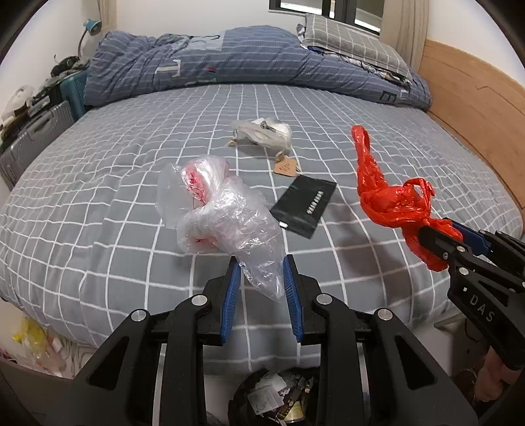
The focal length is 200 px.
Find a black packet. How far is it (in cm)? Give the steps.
Pixel: (301, 206)
Opposite edges: (284, 193), (323, 212)
Size in pixels = √((323 − 284)² + (212 − 193)²) = 43 px
Physical size ≈ 5.7 cm
Depth = focal length × physical size / size in pixels = 200 × 5.7 / 43 = 26.5 cm
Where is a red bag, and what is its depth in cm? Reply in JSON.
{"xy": [390, 206], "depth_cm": 13.7}
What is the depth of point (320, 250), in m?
0.201
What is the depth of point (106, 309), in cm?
14.5
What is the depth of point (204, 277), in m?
0.178
